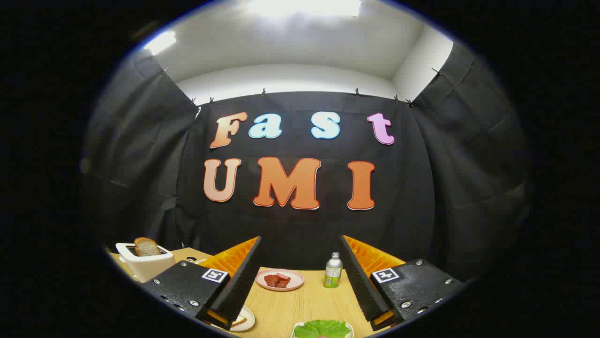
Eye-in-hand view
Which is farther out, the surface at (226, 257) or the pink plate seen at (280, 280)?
pink plate seen at (280, 280)
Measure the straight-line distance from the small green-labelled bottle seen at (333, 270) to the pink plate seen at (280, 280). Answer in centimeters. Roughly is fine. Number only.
22
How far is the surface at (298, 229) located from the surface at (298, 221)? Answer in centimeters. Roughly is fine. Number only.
5
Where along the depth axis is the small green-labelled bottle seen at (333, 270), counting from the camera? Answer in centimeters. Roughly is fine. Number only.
43
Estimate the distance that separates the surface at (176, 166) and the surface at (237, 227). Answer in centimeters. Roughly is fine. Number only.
77
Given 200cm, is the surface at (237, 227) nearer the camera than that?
yes
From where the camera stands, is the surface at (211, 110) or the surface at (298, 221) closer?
surface at (298, 221)
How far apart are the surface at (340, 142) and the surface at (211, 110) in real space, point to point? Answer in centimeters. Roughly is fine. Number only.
121
